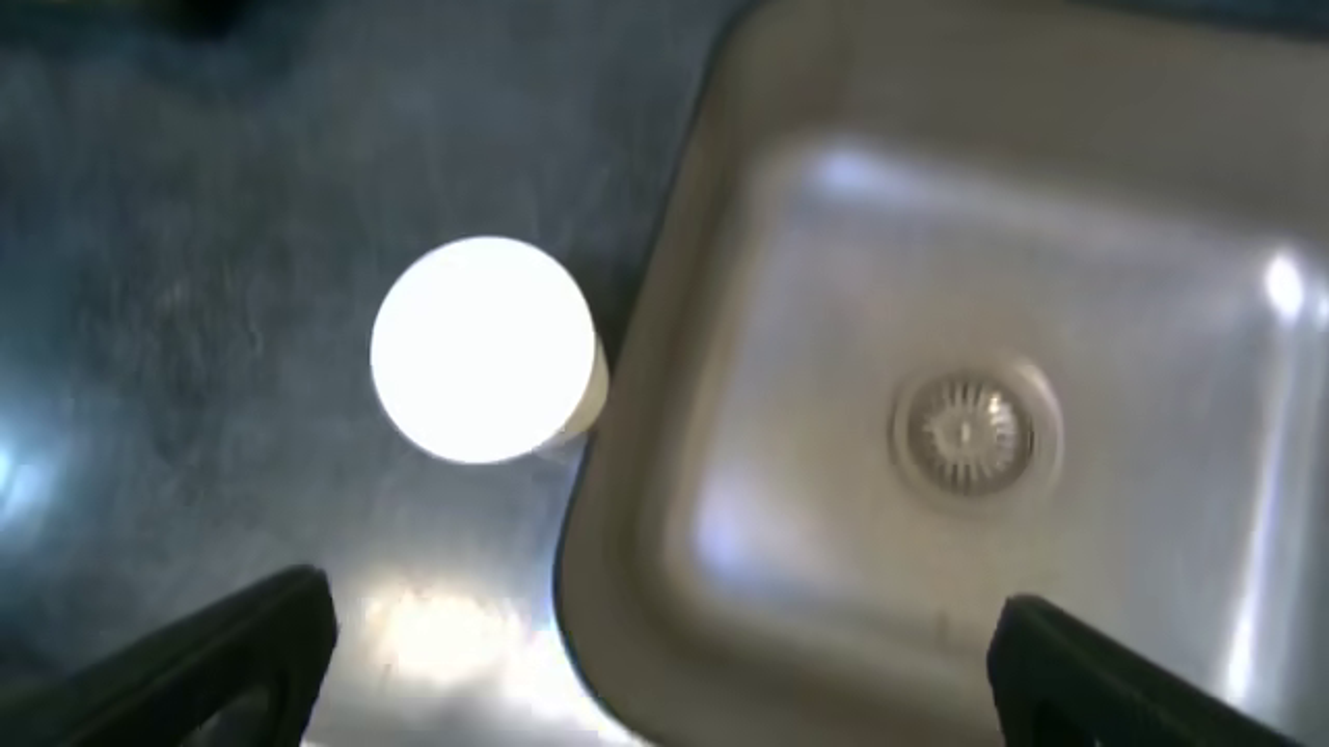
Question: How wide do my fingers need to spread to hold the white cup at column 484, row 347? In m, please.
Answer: 0.072 m, roughly.

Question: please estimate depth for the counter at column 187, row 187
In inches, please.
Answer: Looks like 13.3 in.

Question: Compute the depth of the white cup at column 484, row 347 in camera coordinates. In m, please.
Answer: About 0.217 m.

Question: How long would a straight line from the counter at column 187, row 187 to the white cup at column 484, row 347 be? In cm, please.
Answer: About 23.3 cm.

